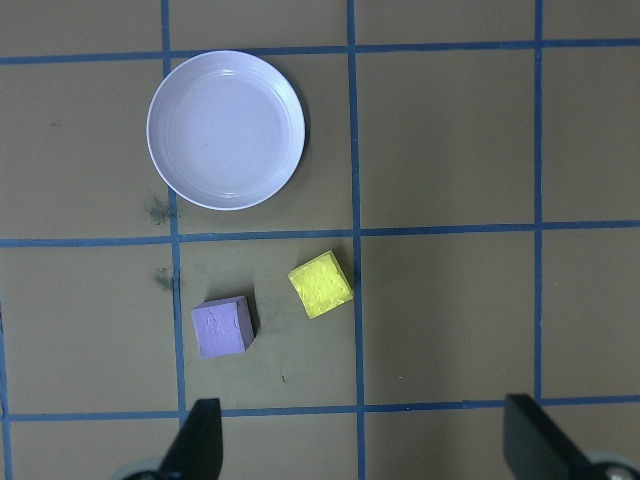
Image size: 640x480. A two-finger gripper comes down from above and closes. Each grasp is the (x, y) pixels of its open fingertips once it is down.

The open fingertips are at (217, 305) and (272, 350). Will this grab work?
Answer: No

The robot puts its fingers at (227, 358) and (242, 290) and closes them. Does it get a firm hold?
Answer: Yes

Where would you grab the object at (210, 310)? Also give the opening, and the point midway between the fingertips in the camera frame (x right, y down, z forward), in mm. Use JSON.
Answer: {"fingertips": [[198, 300], [251, 347]], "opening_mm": 90, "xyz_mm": [-128, 111, 588]}

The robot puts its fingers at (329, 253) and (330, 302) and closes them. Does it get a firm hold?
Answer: No

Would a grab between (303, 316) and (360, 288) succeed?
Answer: Yes

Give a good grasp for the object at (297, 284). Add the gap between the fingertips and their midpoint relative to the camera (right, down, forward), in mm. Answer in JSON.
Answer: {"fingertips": [[293, 295], [349, 267]], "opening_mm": 80, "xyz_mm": [-6, 56, 587]}

